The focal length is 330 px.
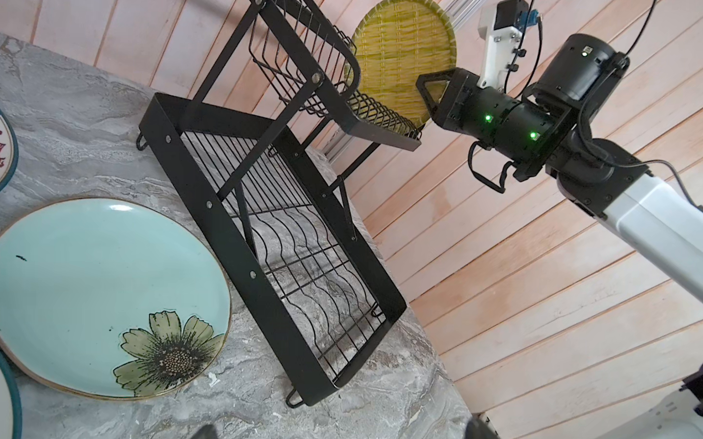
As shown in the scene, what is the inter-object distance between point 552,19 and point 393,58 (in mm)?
424

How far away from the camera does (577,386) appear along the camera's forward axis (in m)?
0.65

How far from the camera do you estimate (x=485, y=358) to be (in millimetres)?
737

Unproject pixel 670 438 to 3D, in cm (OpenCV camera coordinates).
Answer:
(32.9, 21.2, 33.0)

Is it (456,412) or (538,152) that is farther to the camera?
(456,412)

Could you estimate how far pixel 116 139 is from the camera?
1.384 ft

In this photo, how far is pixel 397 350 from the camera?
60.9cm

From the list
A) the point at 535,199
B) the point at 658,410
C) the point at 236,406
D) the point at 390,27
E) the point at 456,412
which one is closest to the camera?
the point at 236,406

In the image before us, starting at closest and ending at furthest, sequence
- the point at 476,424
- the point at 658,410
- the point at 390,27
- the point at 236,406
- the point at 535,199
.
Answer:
the point at 476,424, the point at 236,406, the point at 658,410, the point at 390,27, the point at 535,199

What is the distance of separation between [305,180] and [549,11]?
590mm

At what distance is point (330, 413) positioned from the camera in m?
0.41

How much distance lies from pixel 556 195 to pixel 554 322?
0.24 meters

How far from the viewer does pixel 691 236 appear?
326mm

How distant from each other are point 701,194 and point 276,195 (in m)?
0.73

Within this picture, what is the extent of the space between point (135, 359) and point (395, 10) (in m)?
0.52

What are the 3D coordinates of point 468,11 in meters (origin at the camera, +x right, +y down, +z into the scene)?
(0.258, -0.425, 0.781)

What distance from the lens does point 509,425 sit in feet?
2.32

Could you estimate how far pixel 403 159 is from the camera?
86.2 cm

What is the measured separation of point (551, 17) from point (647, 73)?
0.20 meters

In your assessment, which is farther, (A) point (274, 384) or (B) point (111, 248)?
(A) point (274, 384)

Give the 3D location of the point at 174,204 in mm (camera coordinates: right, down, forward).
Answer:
(-231, -16, 427)

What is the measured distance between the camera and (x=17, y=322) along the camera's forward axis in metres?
0.23

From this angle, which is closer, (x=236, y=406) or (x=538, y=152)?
(x=236, y=406)
